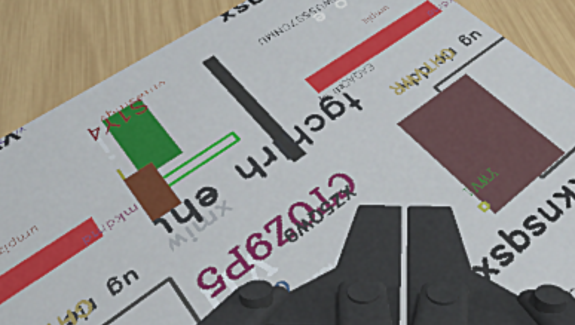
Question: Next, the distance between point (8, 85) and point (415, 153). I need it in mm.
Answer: About 166 millimeters

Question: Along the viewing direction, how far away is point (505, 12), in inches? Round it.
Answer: About 10 inches

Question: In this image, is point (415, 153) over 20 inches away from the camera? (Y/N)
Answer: N

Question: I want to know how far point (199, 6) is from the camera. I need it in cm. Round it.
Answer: About 28 centimeters

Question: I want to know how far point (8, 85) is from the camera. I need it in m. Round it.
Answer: About 0.27 meters

